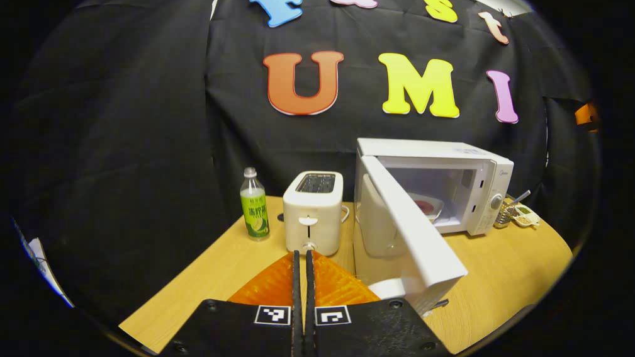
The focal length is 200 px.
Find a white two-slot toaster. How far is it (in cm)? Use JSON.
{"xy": [314, 214], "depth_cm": 36.5}
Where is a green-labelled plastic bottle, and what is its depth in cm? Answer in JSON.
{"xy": [254, 204], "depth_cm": 42.9}
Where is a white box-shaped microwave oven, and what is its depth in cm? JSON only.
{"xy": [462, 182], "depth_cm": 41.0}
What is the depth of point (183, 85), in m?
0.57
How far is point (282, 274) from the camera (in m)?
0.10
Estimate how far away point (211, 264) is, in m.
0.36
